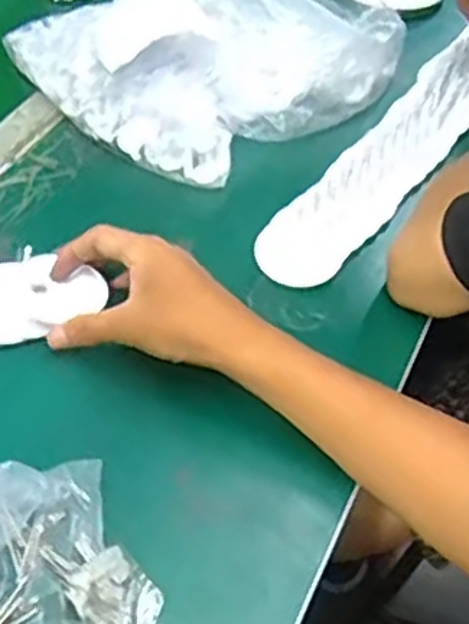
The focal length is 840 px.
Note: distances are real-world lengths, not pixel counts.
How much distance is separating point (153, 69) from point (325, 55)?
5.90 inches

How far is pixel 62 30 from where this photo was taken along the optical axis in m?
0.74

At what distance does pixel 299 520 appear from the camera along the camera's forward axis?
466 millimetres

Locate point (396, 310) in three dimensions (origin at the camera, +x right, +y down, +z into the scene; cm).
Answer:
(11.3, -0.1, 58.7)

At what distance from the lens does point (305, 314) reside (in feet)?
1.91

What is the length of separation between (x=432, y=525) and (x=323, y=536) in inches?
2.33

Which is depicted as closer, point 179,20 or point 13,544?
point 13,544

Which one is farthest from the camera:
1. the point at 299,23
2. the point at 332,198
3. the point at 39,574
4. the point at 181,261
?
the point at 299,23

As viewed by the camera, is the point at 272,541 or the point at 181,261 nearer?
the point at 272,541

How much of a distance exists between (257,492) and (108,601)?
10.8 centimetres

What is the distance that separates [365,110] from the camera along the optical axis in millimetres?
751

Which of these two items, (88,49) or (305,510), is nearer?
(305,510)

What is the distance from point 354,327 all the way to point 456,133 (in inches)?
9.54

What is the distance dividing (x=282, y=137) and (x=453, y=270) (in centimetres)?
23.0

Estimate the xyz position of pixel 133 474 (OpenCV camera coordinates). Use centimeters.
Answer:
(-6.0, 9.7, 49.4)

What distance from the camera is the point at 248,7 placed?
70.9 centimetres

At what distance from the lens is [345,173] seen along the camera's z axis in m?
0.65

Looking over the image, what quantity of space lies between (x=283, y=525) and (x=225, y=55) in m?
0.41

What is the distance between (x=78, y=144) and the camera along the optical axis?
2.238ft

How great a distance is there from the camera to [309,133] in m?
0.72

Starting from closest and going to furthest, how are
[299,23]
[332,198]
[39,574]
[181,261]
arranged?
[39,574] < [181,261] < [332,198] < [299,23]

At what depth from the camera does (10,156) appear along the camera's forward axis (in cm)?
67.3

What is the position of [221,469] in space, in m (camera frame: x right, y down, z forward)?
(-0.008, 0.093, 0.491)
